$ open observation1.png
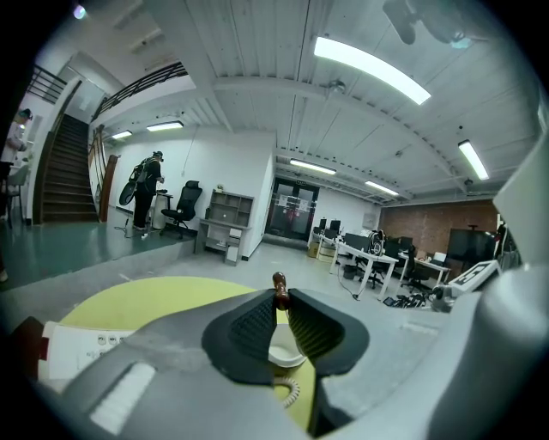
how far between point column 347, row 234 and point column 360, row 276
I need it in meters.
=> 1.28 m
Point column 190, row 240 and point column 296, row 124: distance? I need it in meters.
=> 2.90 m
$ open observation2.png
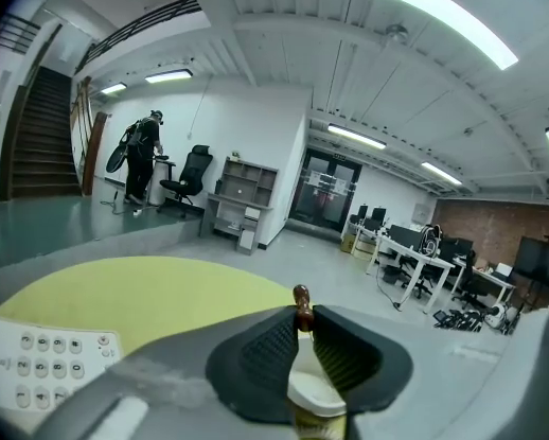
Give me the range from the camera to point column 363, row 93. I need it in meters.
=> 1.80 m
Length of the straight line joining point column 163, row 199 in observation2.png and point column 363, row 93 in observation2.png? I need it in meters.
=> 3.53 m
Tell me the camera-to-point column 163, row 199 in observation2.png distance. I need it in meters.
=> 2.45 m
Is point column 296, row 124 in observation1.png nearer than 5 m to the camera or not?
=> Yep
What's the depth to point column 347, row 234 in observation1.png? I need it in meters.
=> 2.40 m
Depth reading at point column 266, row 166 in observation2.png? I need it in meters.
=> 2.35 m
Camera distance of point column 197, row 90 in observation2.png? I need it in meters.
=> 2.53 m
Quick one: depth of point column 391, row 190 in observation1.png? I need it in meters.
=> 2.84 m
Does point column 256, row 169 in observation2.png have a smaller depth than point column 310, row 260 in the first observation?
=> Yep
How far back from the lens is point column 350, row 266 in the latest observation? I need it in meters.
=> 2.67 m
